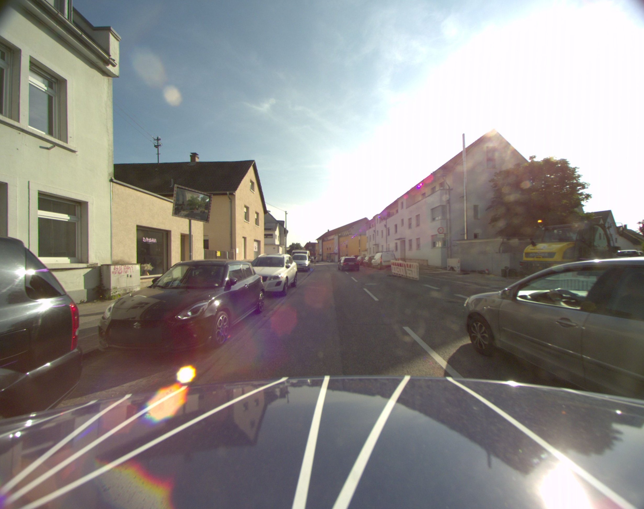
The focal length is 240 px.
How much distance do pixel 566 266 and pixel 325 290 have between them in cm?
945

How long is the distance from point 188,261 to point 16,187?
845cm

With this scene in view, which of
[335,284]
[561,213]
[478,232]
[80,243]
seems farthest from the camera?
[478,232]

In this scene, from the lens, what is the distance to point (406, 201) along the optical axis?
104ft

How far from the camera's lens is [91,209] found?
7.39 m

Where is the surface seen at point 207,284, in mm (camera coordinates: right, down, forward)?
(-2712, 725, 5703)

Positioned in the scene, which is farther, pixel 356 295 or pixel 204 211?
pixel 356 295

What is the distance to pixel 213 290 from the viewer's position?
547 centimetres

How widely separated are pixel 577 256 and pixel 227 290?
12.0m

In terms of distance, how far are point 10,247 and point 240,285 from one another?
5236mm

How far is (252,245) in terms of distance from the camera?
845 inches

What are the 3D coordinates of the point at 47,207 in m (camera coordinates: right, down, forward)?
(-8.46, -1.45, 7.56)

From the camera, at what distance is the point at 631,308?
5.98ft

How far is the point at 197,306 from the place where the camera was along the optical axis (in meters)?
3.92

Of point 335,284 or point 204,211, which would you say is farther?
point 335,284

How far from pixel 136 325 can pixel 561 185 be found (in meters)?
26.3

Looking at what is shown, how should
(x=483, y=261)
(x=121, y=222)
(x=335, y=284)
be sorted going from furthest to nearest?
(x=483, y=261) → (x=335, y=284) → (x=121, y=222)

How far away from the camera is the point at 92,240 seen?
7396mm

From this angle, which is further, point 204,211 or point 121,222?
point 121,222

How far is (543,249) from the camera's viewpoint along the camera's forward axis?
9.49 metres

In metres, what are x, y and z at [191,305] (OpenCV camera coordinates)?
(-2.14, 0.84, 3.96)

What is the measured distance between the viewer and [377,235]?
156 ft

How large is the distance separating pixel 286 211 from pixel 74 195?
128ft
